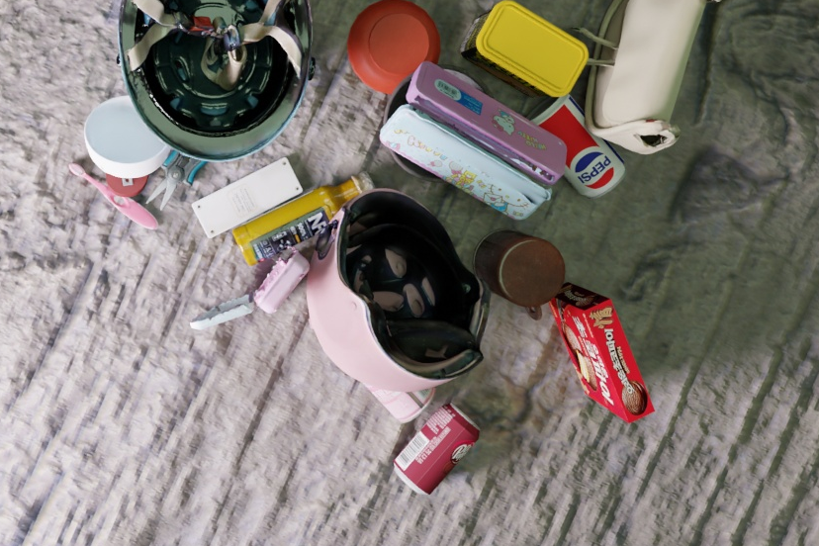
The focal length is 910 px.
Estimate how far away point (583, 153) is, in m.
1.13
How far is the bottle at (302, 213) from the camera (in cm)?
114.9
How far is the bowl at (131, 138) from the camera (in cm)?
110.8
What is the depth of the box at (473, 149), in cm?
110.3
